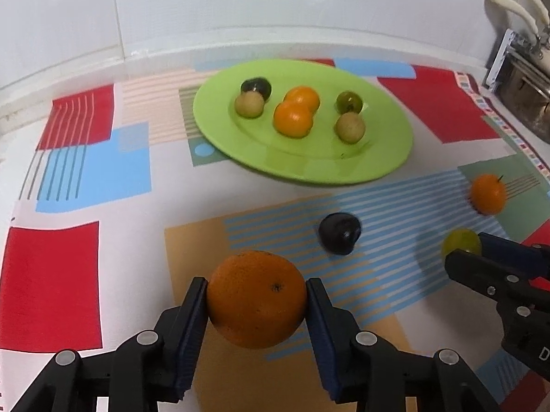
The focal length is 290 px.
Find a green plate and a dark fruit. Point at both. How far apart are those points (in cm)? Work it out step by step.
Green plate: pixel (314, 158), depth ~ 22.7 cm
Dark fruit: pixel (340, 229), depth ~ 16.9 cm
Difference across the image ~ 5.5 cm
Depth difference = 22.7 - 16.9 = 5.8 cm
Straight-line distance = sqrt(difference across the image**2 + depth difference**2) = sqrt(5.5**2 + 5.8**2) = 8.0 cm
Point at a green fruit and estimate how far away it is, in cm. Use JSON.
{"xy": [466, 240], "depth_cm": 13.9}
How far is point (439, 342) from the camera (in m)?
0.143
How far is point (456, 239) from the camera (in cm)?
14.2
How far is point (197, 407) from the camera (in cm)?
12.2
